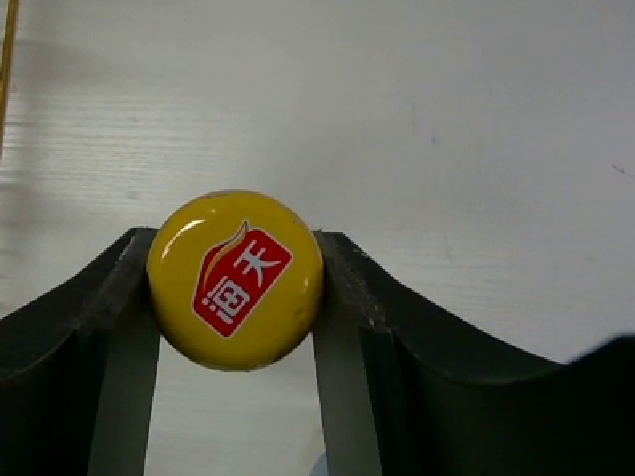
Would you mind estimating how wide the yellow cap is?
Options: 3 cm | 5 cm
3 cm

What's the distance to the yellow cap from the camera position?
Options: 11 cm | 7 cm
11 cm

